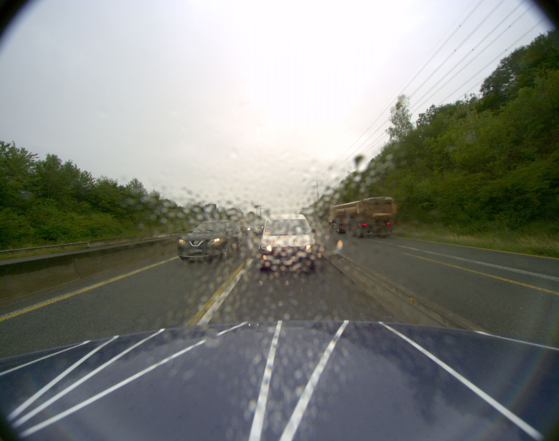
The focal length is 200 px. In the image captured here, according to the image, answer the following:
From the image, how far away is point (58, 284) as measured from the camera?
5.26 metres

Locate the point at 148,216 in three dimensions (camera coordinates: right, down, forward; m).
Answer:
(-31.04, -1.41, 46.02)

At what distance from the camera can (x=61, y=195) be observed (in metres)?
30.0

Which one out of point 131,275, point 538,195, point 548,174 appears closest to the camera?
point 131,275

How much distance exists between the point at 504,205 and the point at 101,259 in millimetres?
20027

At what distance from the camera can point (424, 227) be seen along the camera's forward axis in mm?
15832

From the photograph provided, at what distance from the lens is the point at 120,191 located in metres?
39.9

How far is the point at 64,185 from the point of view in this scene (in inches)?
1213

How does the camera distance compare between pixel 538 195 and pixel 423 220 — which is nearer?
pixel 538 195

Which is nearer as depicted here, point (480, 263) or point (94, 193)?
point (480, 263)

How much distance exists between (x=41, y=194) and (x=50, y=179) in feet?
8.52

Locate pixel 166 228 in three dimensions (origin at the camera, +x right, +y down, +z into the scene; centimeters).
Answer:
(-2746, 147, 4720)

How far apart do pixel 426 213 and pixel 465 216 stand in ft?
15.9

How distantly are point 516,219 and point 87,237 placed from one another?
1739 inches

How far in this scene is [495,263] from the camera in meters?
6.53

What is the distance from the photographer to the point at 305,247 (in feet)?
18.5

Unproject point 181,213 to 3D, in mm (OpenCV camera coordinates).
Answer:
(-32496, -2910, 64150)

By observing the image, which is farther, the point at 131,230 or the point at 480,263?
the point at 131,230

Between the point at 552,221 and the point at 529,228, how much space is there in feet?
2.71

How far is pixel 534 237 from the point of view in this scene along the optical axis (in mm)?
9397

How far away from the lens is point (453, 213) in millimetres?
14209

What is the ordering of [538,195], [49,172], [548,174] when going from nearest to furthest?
[538,195] → [548,174] → [49,172]

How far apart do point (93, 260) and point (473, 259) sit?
13.2 meters
